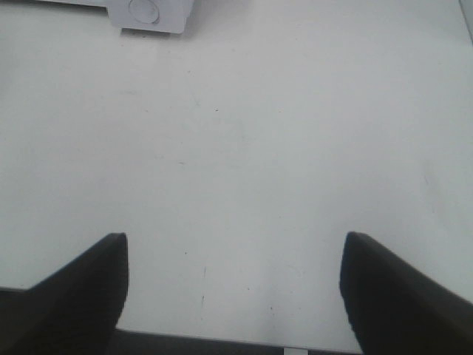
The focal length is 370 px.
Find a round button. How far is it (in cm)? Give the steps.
Location: (145, 11)
Opposite edges: (129, 11), (158, 11)
Apparent size = 158 - 129 = 29 px
Physical size ≈ 3.4 cm
Distance from the camera = focal length * physical size / apparent size = 370 * 3.4 / 29 = 43.4 cm
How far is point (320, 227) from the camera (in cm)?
36.1
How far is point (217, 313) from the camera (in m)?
0.32
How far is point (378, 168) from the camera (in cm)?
39.8
